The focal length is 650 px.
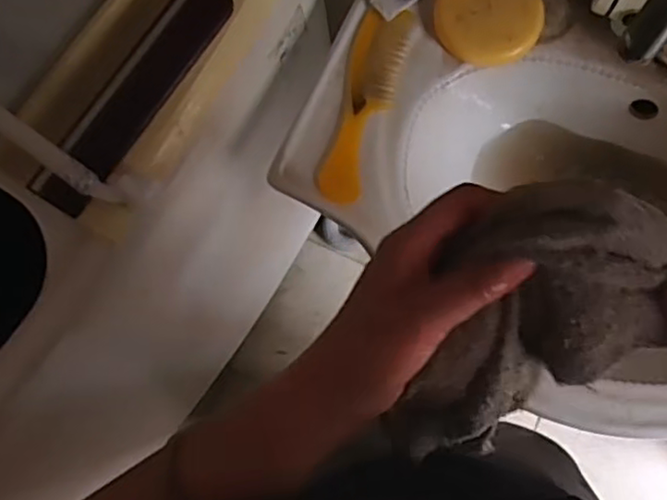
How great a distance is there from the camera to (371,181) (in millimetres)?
609

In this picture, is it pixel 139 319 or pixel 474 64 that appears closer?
pixel 474 64

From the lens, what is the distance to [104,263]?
21.90 inches

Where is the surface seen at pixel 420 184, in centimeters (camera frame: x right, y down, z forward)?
(8.6, -6.5, 63.5)

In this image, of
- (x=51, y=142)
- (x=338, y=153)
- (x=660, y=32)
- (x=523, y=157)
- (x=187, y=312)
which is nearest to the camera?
(x=660, y=32)

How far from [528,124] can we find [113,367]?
0.519 metres

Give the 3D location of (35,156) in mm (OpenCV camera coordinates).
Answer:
(-222, -71, 508)

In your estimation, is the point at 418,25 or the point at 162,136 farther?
the point at 418,25

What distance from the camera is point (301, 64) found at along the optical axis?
0.701 metres

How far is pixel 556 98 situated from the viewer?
0.651 metres

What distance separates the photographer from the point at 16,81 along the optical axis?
50.9 centimetres

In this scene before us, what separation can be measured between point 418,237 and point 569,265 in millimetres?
68

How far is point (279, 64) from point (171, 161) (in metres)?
0.167

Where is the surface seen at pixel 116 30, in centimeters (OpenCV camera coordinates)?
(-17.4, -17.8, 53.5)

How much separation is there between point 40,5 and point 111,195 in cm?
16.2

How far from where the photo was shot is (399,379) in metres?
0.304

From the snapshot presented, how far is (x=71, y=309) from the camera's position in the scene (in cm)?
55.3

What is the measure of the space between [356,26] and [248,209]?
0.883ft

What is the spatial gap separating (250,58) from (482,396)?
1.277 feet

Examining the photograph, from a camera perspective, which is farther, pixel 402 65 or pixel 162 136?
pixel 402 65

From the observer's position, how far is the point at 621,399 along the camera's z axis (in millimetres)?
546

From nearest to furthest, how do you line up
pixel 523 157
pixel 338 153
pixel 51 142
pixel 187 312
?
1. pixel 51 142
2. pixel 338 153
3. pixel 523 157
4. pixel 187 312

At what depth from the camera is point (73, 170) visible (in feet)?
1.666
